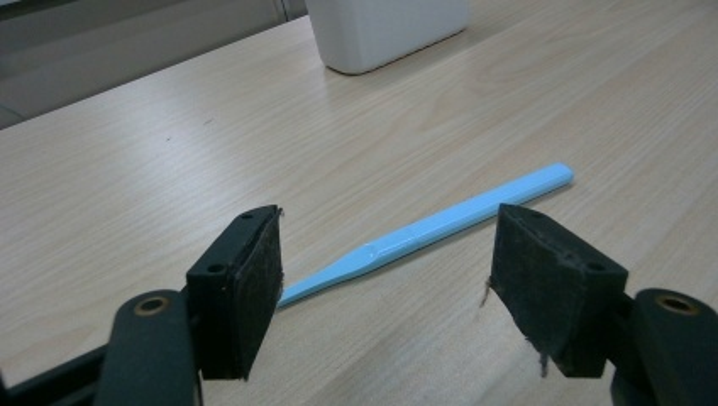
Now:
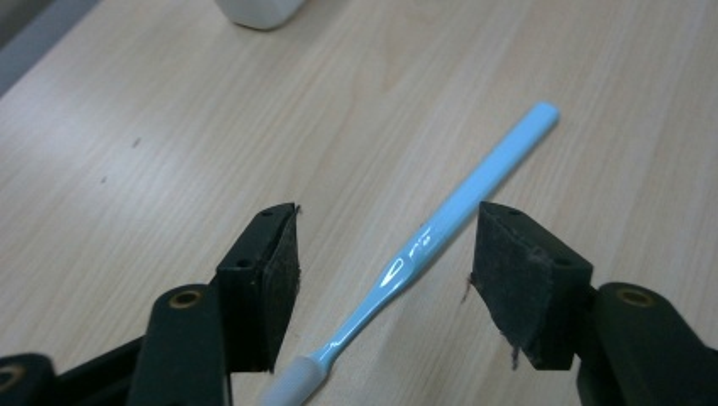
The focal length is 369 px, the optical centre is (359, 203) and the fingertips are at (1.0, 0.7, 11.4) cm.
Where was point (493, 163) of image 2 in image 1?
[495, 195]
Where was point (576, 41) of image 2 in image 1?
[613, 131]
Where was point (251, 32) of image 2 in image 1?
[335, 74]
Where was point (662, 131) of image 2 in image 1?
[682, 217]
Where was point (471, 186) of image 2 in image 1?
[467, 207]
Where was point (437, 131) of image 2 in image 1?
[455, 166]
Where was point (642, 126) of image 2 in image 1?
[660, 208]
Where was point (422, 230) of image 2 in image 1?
[403, 231]
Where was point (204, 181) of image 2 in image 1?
[223, 165]
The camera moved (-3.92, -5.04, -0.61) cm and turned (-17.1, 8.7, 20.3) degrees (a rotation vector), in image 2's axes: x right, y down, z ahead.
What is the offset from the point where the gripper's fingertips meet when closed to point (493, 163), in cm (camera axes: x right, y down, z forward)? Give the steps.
Same point in image 1: (495, 195)
Lens distortion: small
Without the rotation = (495, 195) rotated by (17.1, -8.7, -20.3) degrees = (411, 46)
Disparity in y = 46 − 163 = -117 px
Pixels from centre = 46 − 203 = -157 px
Depth = (focal length × move down − pixels from centre × move ahead) / disparity = (369 × (-5.04) − (-157) × (-0.61)) / (-117) = (-1859.76 − 95.77) / (-117) = -1955.53 / (-117) = 16.7 cm
Right of the camera = (x − centre x) × depth / focal length = (493 − 359) × 16.7 / 369 = 6.1 cm
Down from the camera = (y − centre y) × depth / focal length = (163 − 203) × 16.7 / 369 = -1.8 cm
From the fingertips = (right, down, depth) − fingertips = (6.1, -1.8, 16.7) − (1.0, 0.7, 11.4) = (5.1, -2.5, 5.3) cm
Would closing now pinch that exact spot? no
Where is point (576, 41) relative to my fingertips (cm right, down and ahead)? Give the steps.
Same point in image 1: (613, 131)
Lens distortion: small
Without the rotation = (613, 131) rotated by (17.1, -8.7, -20.3) degrees = (506, -63)
Disparity in y = -63 − 41 = -104 px
Pixels from centre = -63 − 203 = -266 px
Depth = (focal length × move down − pixels from centre × move ahead) / disparity = (369 × (-5.04) − (-266) × (-0.61)) / (-104) = (-1859.76 − 162.26) / (-104) = -2022.02 / (-104) = 19.4 cm
Right of the camera ≈ 11.6 cm
Down from the camera ≈ -8.6 cm
From the fingertips = (right, down, depth) − fingertips = (11.6, -8.6, 19.4) − (1.0, 0.7, 11.4) = (10.6, -9.3, 8.0) cm
Would closing now pinch that exact spot? no
